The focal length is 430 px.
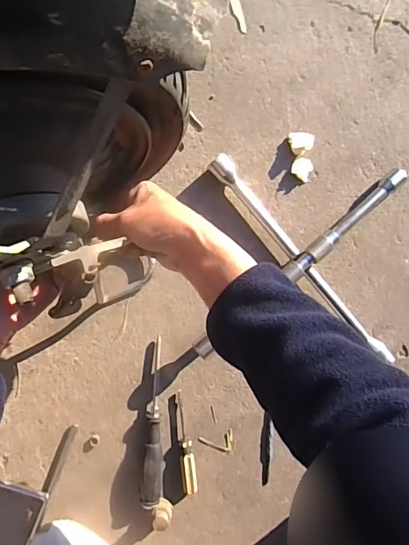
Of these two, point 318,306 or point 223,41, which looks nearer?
point 318,306

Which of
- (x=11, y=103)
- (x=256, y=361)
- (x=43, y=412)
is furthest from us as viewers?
(x=43, y=412)

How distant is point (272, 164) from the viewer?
1.754 feet

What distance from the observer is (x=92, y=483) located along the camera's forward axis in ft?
1.71

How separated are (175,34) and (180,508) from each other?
1.675 feet

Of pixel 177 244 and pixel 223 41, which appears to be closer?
pixel 177 244

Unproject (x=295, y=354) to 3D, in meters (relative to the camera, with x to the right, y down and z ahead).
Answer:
(0.065, 0.059, 0.311)

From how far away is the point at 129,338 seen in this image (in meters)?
0.53

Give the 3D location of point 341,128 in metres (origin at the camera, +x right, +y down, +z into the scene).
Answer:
(0.168, -0.176, 0.533)

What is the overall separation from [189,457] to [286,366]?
27.1 cm

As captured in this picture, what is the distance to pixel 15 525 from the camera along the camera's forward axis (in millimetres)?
507

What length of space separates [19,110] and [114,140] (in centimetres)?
8.7

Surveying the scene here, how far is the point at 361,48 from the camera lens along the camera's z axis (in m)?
0.53

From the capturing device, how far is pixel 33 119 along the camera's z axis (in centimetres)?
26.7

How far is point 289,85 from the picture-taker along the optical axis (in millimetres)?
529

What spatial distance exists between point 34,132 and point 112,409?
1.175 feet

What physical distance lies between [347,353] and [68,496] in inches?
15.61

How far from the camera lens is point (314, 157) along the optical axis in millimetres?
532

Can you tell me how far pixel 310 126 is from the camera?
53.1cm

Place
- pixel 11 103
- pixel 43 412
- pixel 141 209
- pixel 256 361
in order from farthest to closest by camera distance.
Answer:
pixel 43 412, pixel 141 209, pixel 256 361, pixel 11 103

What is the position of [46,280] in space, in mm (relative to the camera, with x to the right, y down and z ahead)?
(-153, 8, 422)

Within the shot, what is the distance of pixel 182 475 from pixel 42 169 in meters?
0.39
